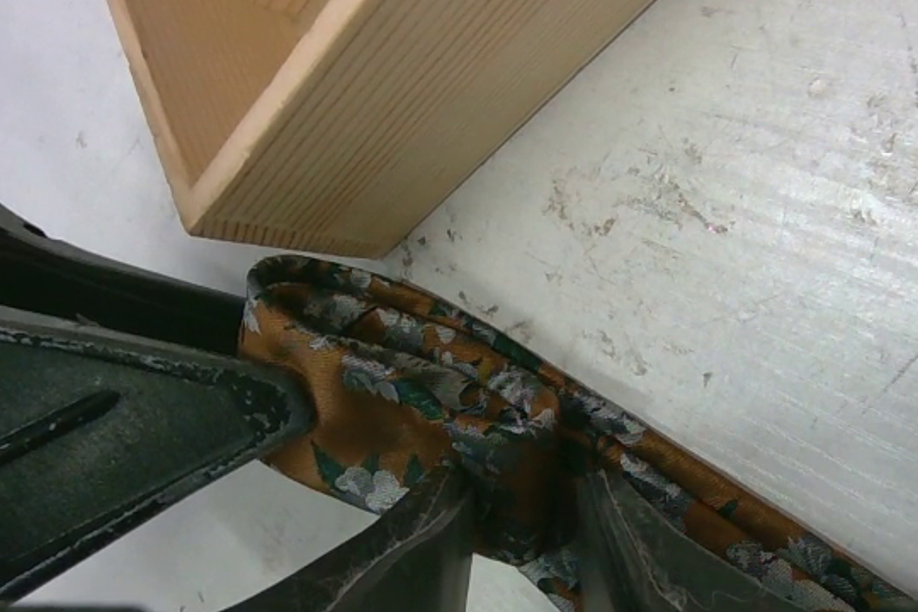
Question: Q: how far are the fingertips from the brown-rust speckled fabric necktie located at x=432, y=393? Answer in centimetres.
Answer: 2.6cm.

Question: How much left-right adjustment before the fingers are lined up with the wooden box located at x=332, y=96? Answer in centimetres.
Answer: 3.4cm left.

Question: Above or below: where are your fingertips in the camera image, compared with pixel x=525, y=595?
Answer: Above.

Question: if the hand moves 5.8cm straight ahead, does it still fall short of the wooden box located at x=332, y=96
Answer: No.

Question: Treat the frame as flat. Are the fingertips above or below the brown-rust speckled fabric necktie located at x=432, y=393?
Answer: Below.

